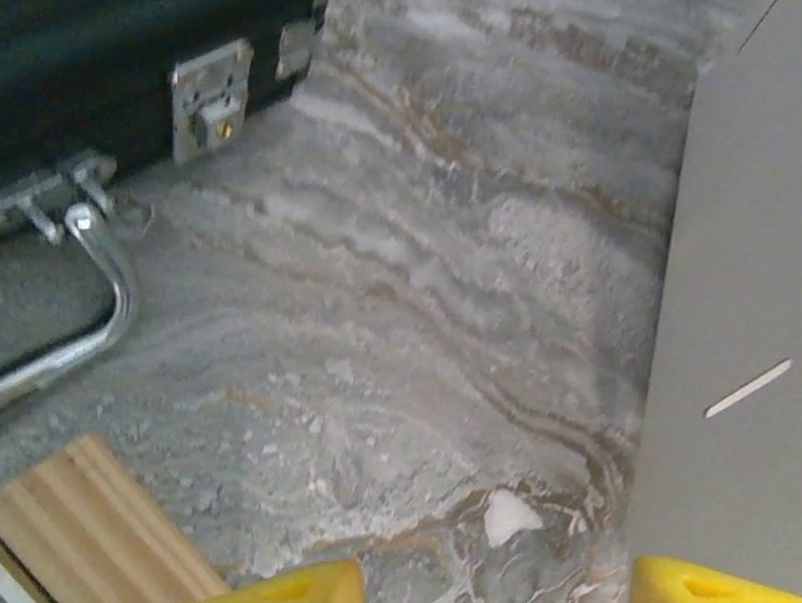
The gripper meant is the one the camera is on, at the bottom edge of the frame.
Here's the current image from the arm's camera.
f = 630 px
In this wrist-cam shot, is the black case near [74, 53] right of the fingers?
No.
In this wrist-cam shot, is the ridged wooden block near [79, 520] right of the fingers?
No.
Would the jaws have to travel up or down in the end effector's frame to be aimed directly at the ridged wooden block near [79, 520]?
Shift down.
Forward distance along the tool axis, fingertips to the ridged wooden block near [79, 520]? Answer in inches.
It's 2.0in.
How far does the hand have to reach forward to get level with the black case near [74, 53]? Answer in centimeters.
Something like 9.0cm.
